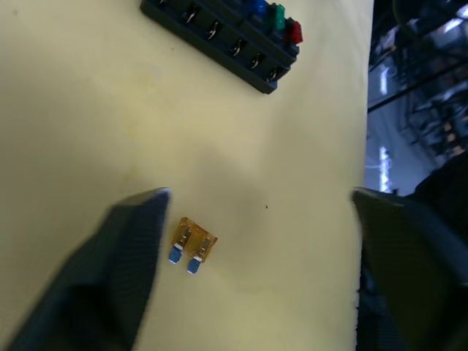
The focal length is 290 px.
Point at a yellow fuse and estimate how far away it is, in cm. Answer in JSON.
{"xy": [192, 240], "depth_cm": 11.9}
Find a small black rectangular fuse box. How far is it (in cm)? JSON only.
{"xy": [247, 36], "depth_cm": 16.1}
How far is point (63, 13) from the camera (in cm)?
12.4
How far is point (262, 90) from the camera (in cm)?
18.6
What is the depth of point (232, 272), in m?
0.130
